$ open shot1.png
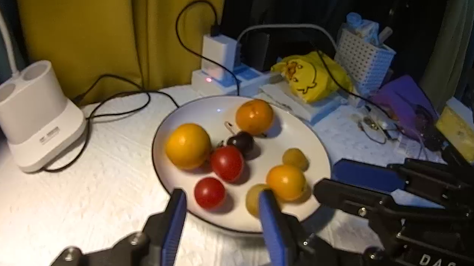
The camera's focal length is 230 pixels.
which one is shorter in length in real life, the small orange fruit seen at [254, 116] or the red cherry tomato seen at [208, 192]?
the red cherry tomato
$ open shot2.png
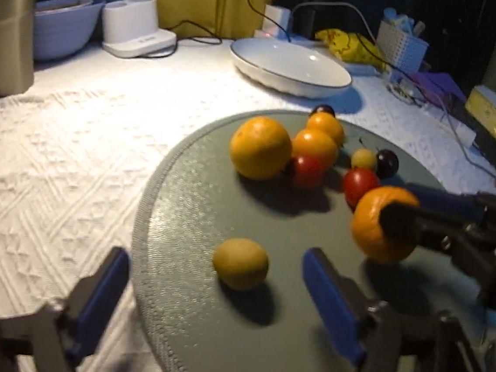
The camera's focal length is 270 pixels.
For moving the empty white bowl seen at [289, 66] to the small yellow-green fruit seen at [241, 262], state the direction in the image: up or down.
down
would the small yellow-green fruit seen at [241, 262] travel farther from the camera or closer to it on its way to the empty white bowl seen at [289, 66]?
farther
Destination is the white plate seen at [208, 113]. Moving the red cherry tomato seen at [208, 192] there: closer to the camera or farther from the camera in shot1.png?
farther
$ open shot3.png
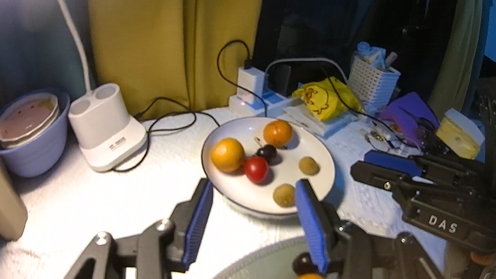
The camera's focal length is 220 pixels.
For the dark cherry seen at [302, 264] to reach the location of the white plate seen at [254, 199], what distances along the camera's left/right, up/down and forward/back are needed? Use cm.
left: 4.2 centimeters, up: 4.1 centimeters, forward: 7.9 centimeters
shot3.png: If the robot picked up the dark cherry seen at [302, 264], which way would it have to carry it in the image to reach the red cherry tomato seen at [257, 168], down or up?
up
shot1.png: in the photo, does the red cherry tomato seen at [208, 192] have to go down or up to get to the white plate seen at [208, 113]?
up
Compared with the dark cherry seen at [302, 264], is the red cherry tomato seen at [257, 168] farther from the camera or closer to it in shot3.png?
farther
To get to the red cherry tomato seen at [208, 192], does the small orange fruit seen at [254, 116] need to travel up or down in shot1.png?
down
